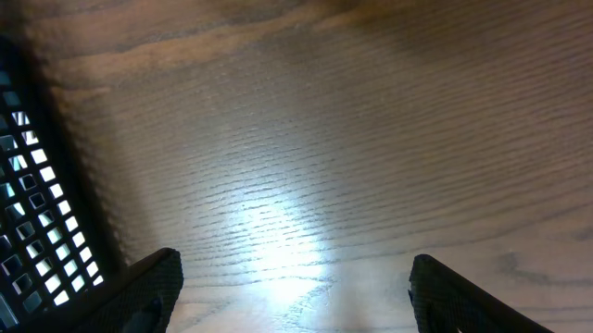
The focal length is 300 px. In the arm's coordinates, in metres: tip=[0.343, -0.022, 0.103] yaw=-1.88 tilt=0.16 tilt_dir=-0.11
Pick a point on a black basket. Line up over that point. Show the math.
Black basket: at (60, 257)
Going straight down, the gripper lands at: (300, 170)
Error right in the picture ≈ -0.148 m
Error up in the picture ≈ -0.048 m
Picture right, in the arm's axes = (cos(yaw), sin(yaw)) = (cos(-1.88), sin(-1.88)) = (-0.304, -0.953)
Picture up, in the arm's axes = (-sin(yaw), cos(yaw)) = (0.953, -0.304)
Move = error right × picture right + error up × picture up = -0.148 × (-0.304, -0.953) + (-0.048) × (0.953, -0.304) = (-0.001, 0.156) m
New position = tip + move = (0.343, -0.022) + (-0.001, 0.156) = (0.342, 0.134) m
Length of the move = √((-0.001)² + 0.156²) = 0.156 m
Already lined up (within 0.02 m)? 0.156 ≥ 0.02, so no
